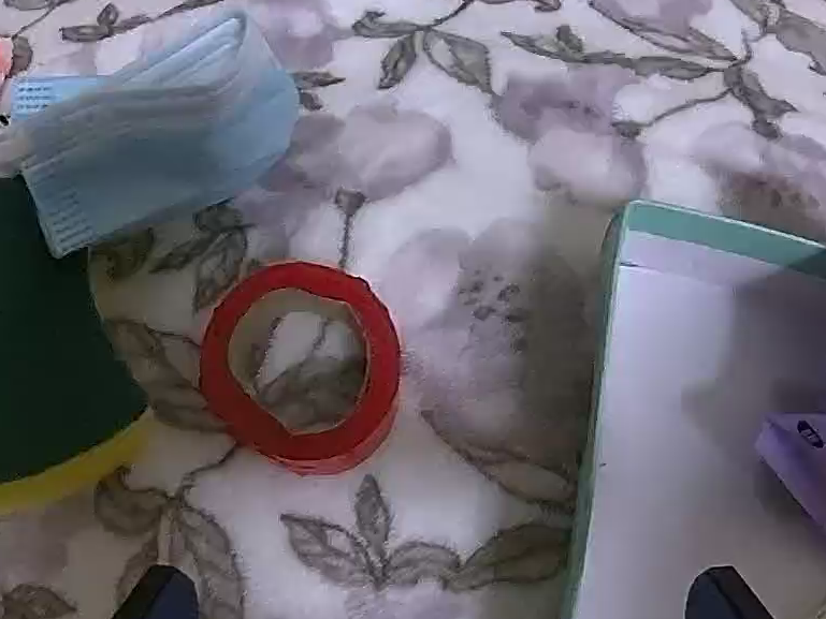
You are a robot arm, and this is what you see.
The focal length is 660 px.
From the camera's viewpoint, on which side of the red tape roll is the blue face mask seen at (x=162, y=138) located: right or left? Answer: left
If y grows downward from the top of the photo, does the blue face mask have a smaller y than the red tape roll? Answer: yes
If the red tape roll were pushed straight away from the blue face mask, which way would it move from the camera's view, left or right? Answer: right
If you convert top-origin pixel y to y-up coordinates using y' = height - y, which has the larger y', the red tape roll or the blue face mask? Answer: the blue face mask
